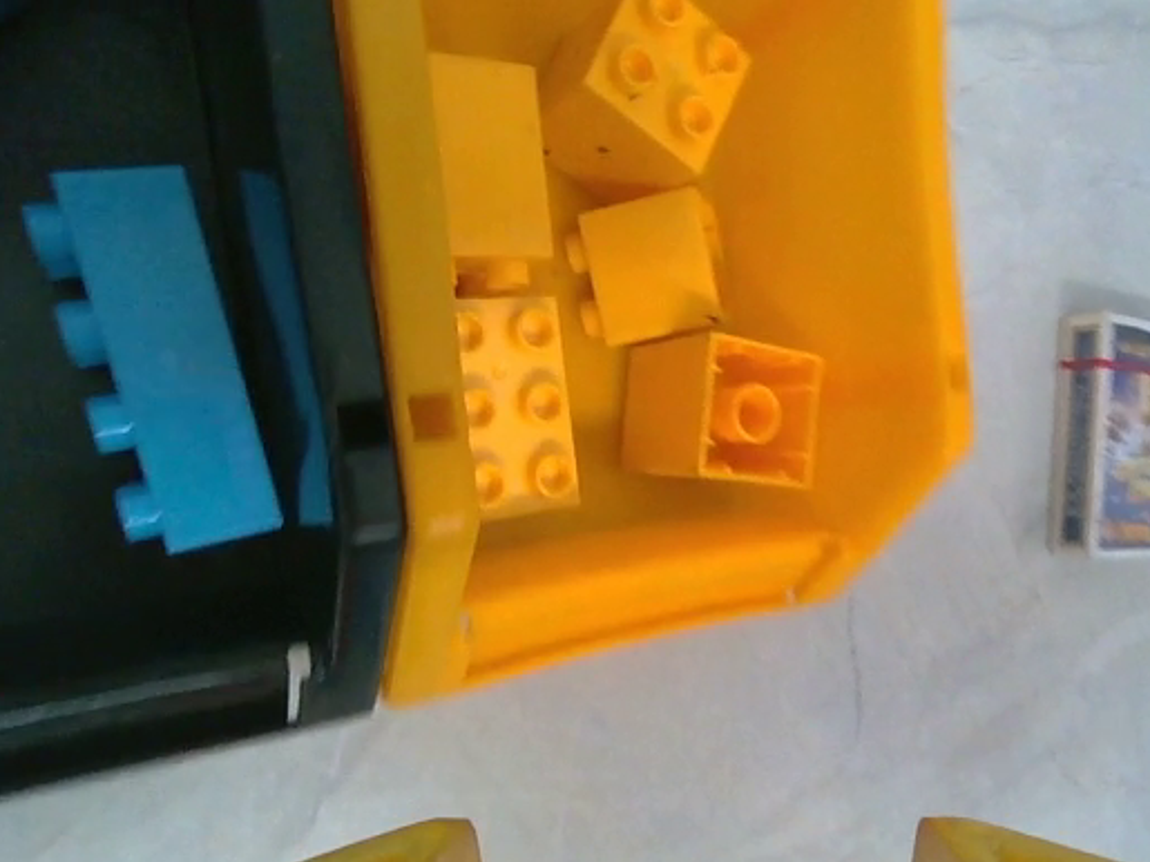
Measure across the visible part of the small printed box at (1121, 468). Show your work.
Physical size: about 8.7 cm
Opposite edges: (1116, 556), (1132, 318)
Apparent size = sqrt((1132 - 1116)^2 + (556 - 318)^2) = 239 px
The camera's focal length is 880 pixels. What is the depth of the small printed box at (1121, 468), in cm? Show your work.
Distance from the camera = focal length * physical size / apparent size = 880 * 8.7 / 239 = 32.0 cm
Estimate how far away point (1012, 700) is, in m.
0.325
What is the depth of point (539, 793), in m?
0.228
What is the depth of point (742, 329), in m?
0.224
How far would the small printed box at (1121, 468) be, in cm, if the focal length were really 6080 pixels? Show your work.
Distance from the camera = focal length * physical size / apparent size = 6080 * 8.7 / 239 = 221.3 cm
